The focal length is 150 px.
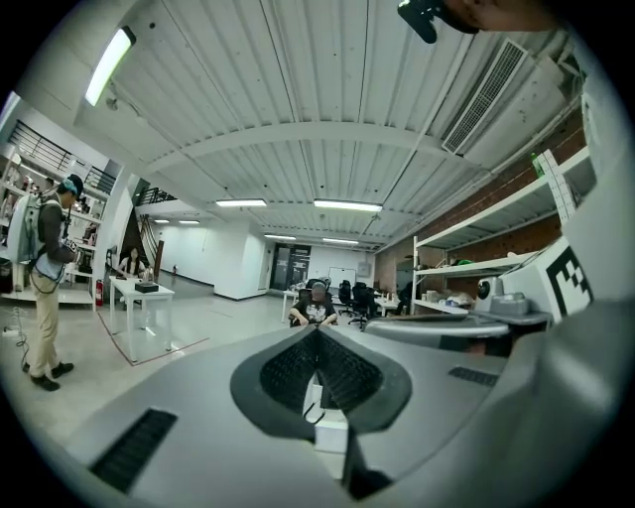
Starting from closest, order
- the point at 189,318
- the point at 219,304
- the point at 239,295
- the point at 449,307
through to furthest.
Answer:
1. the point at 449,307
2. the point at 189,318
3. the point at 219,304
4. the point at 239,295

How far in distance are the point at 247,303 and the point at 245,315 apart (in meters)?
1.335

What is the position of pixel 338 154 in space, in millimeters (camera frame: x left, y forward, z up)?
(-328, 1834, 1380)

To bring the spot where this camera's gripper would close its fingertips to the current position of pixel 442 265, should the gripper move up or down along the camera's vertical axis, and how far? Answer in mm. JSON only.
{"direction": "down", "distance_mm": 140}

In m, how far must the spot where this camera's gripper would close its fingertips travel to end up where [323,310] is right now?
2.002

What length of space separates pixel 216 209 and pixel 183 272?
3.135 meters

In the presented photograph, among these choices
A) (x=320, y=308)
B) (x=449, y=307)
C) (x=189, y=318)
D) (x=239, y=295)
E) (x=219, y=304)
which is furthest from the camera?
(x=239, y=295)

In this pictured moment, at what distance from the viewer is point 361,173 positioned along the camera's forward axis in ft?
6.984

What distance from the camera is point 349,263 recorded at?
5289 millimetres

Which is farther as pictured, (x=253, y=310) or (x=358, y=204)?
(x=253, y=310)

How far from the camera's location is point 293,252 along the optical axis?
17.663 feet

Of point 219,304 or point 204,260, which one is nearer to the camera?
point 219,304

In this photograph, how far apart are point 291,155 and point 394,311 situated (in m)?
3.796

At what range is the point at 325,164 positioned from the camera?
2.070m

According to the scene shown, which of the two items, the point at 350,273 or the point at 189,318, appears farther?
the point at 350,273

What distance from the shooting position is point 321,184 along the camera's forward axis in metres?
2.597

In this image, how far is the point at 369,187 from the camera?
2.441 meters

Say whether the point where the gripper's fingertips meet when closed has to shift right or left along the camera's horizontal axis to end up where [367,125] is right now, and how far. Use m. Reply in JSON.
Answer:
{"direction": "right", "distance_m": 0.563}

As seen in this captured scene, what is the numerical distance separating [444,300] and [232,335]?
10.285ft

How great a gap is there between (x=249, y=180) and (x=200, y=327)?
2.891 m

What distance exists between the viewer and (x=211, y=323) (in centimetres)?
234.1

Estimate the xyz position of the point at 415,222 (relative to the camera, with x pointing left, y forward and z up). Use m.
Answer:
(-2.332, 3.065, 0.719)

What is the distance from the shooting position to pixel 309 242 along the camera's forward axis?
17.701 ft

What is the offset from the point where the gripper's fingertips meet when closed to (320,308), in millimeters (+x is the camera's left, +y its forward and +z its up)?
(-72, 1877, -702)

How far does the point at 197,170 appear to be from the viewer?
2262 millimetres

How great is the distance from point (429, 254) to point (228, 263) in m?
5.569

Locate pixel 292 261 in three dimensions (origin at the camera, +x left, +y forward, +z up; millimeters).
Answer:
(835, 5359, -289)
